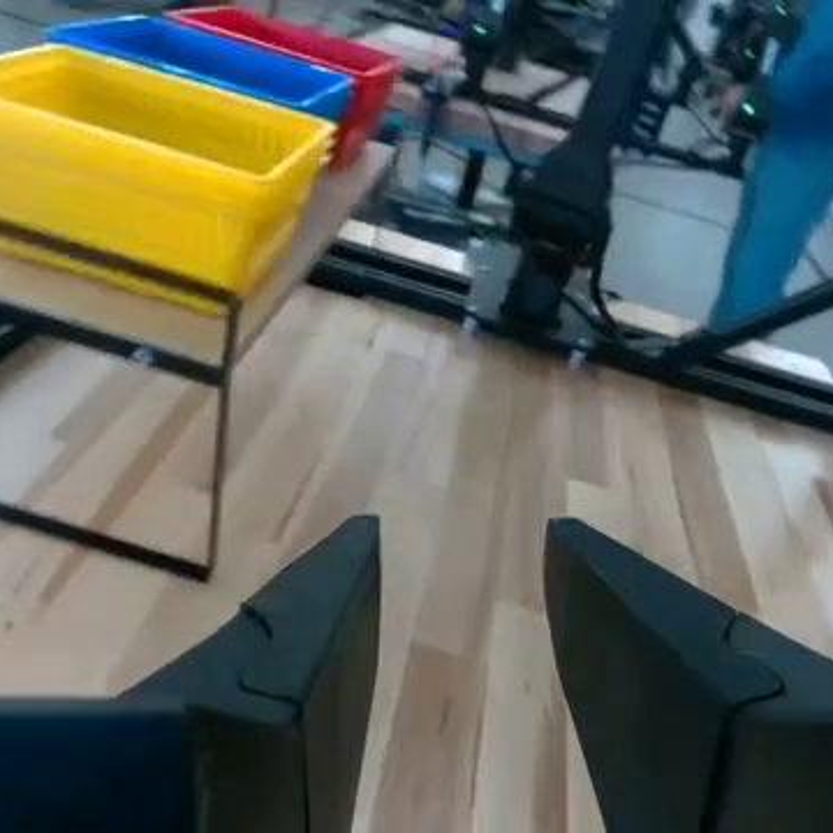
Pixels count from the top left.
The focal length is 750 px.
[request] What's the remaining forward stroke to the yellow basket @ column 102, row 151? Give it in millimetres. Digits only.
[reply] 222
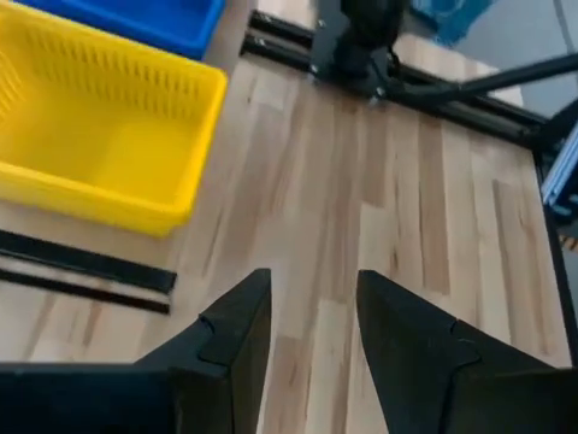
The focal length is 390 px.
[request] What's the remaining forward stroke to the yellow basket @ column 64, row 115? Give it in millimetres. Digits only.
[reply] 205
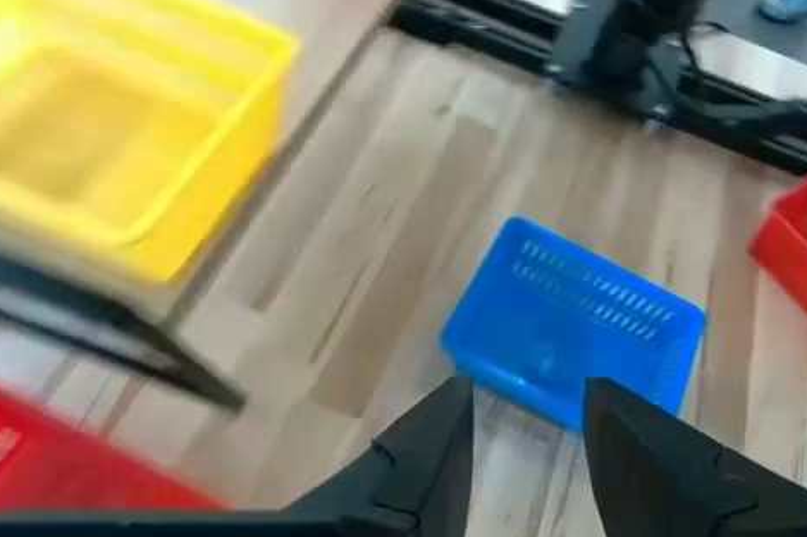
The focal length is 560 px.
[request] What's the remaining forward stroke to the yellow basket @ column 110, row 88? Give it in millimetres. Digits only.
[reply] 194
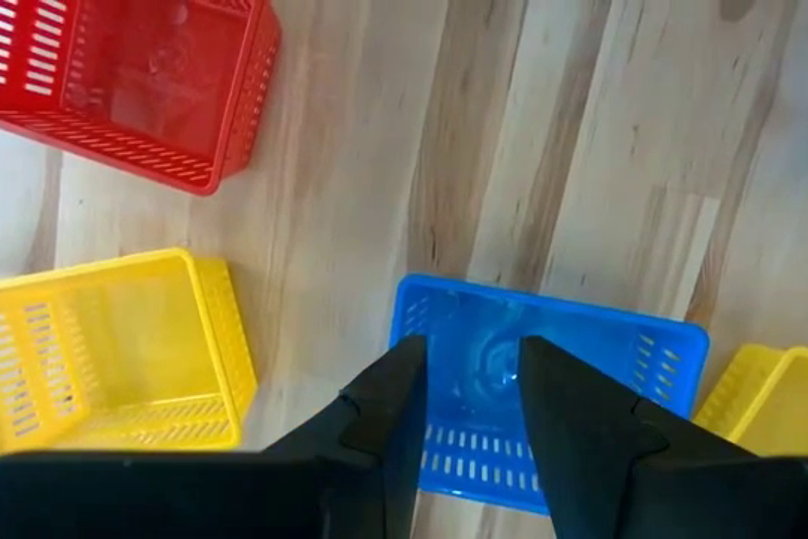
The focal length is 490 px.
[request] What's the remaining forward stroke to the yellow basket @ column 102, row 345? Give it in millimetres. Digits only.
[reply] 190
